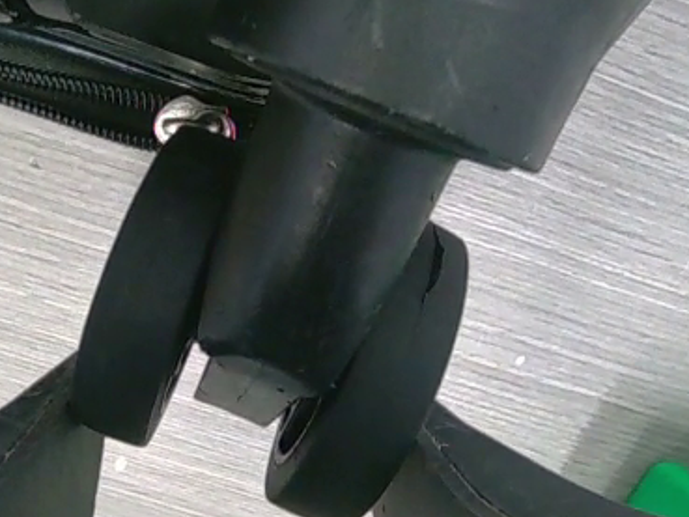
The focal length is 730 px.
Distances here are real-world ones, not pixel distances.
- Distance (the spot at pixel (516, 411), the spot at pixel (12, 292)): 8.4 inches.
- depth at the spot at pixel (12, 292): 10.8 inches.
- the spot at pixel (654, 422) depth estimate: 12.8 inches.
- distance camera to the spot at pixel (516, 411): 12.4 inches.
- the spot at pixel (193, 407) depth estimate: 11.6 inches.
- the spot at pixel (525, 422) range from camera: 12.5 inches.
- the spot at pixel (400, 420) vs the spot at pixel (604, 155) farther: The spot at pixel (604, 155).
